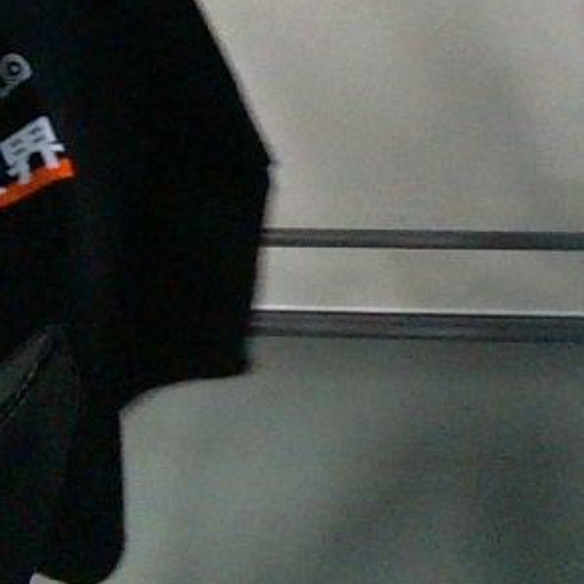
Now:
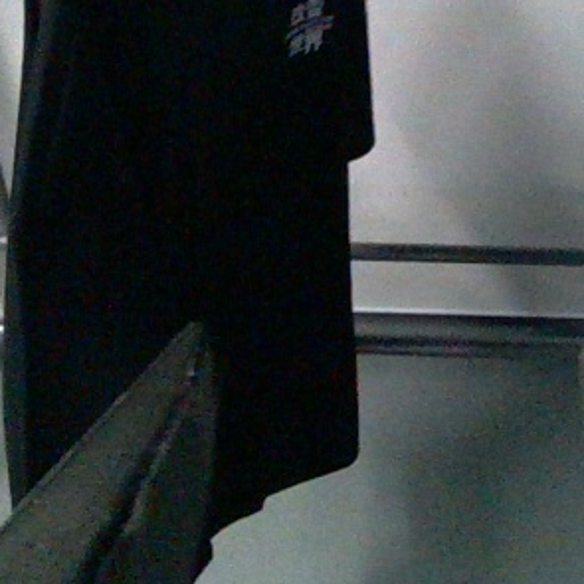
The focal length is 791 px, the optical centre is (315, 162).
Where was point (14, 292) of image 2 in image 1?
moved
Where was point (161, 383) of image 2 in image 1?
on the gripper
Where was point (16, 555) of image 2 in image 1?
on the gripper
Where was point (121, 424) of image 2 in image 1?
on the gripper
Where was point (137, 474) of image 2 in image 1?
on the gripper
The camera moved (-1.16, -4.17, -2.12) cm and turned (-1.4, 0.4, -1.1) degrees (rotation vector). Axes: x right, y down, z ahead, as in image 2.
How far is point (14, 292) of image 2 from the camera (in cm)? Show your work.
In image 1: it moved, so can't triangulate
Depth ≈ 30.6 cm
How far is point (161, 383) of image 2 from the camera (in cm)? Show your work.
In image 1: it moves with the camera, so can't triangulate
Depth ≈ 8.4 cm
